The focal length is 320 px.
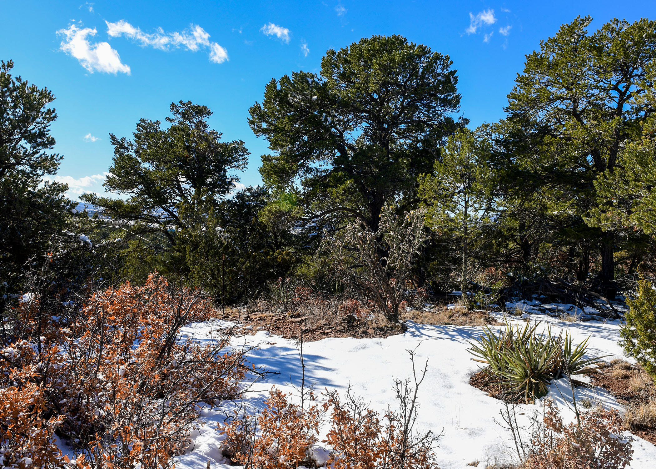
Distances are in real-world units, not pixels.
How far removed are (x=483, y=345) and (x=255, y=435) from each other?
3.16 metres

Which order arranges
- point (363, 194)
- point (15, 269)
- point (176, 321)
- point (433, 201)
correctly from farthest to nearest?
point (363, 194) > point (433, 201) > point (15, 269) > point (176, 321)

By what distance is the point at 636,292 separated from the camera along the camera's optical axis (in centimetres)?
691

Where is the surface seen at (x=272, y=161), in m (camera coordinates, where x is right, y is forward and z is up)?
(-2.03, 11.88, 2.67)

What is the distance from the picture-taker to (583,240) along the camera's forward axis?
9.01 meters

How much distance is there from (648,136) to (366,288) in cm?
648

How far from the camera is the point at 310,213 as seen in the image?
1166 centimetres

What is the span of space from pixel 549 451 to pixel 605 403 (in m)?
1.68

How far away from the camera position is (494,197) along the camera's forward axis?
352 inches

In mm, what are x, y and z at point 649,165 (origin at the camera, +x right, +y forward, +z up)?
(5893, 5934, 1269)

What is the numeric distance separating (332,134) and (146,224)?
10.3m

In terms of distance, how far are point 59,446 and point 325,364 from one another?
107 inches

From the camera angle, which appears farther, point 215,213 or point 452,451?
point 215,213

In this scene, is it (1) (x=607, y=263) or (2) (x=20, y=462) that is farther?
(1) (x=607, y=263)

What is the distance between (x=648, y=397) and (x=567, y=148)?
25.5 ft

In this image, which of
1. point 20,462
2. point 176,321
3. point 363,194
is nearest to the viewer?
point 20,462

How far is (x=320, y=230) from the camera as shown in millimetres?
12023

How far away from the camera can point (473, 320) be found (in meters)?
6.65

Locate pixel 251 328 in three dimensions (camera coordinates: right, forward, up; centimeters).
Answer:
(-136, 575, -168)

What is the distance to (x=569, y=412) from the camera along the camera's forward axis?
3113 millimetres

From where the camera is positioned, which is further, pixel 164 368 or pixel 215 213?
pixel 215 213

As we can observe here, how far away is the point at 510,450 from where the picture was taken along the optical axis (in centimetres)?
253

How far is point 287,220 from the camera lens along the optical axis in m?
11.2
